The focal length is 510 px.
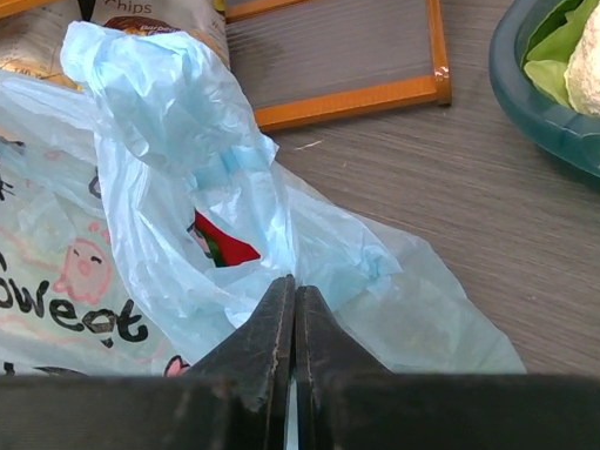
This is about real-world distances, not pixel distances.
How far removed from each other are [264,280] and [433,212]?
0.237 metres

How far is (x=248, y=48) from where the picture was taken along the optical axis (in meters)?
0.523

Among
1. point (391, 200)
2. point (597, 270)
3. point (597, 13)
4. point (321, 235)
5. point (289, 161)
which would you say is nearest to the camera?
point (321, 235)

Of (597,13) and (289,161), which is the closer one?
(597,13)

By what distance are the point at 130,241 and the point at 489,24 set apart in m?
0.402

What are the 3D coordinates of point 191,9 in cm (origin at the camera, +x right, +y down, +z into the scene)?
(-9.8, -19.5, 46.7)

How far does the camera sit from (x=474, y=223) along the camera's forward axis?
343mm

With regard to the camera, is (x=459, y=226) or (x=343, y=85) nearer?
(x=459, y=226)

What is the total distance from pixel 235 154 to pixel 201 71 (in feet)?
0.083

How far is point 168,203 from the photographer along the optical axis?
0.158 meters

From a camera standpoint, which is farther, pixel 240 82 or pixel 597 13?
pixel 240 82

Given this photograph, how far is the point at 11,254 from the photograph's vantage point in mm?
287

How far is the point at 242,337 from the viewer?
9.9 cm

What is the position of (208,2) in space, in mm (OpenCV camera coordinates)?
(-85, -207, 479)

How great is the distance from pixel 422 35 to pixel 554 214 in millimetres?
204

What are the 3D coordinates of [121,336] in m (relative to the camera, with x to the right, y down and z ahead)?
(-0.097, 0.061, 0.275)

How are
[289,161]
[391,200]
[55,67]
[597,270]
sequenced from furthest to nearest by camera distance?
[55,67]
[289,161]
[391,200]
[597,270]

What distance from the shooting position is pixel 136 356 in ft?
0.902

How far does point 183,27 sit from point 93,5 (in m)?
0.103

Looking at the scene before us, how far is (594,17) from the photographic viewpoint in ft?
0.879

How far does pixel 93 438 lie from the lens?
3.2cm

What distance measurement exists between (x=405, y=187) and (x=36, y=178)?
243 millimetres

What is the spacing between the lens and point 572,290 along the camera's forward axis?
299 mm
